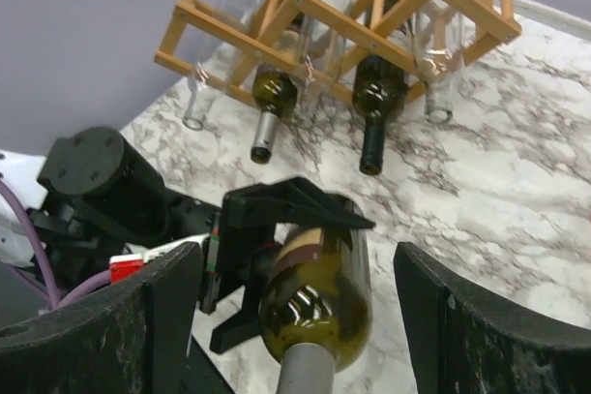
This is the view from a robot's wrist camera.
Q: Approach-axis distance from fingertips to the rack at pixel (290, 0), please.
A: Roughly 0.391 meters
Q: Are my fingertips within 0.3 meters of the dark labelled bottle at pixel (379, 87)? Yes or no?
A: No
Q: Which way should I jog the tool to line it up with the rack at pixel (290, 0), left or right?
A: Left
